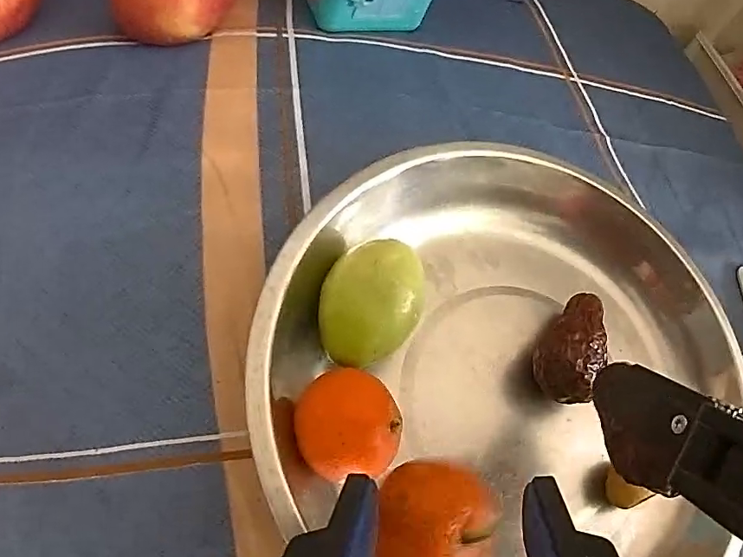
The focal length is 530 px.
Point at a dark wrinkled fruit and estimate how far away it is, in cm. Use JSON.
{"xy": [572, 346], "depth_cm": 21.1}
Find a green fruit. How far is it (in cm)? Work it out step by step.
Pixel: (375, 284)
Edge pixels: (371, 241), (371, 363)
Apparent span = 363 - 241 = 122 px
Physical span ~ 4.4 cm
Distance = focal length * physical span / apparent span = 530 * 4.4 / 122 = 19.1 cm
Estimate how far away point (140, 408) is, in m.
0.168
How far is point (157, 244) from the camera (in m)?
0.187
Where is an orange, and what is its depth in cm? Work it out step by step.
Pixel: (346, 421)
Edge pixels: (295, 431), (400, 417)
Apparent span = sqrt((400 - 295)**2 + (431 - 417)**2) = 106 px
Physical span ~ 3.4 cm
Distance = focal length * physical span / apparent span = 530 * 3.4 / 106 = 17.0 cm
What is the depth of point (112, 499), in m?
0.153
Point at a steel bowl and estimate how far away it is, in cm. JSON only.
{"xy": [510, 229], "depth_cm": 24.9}
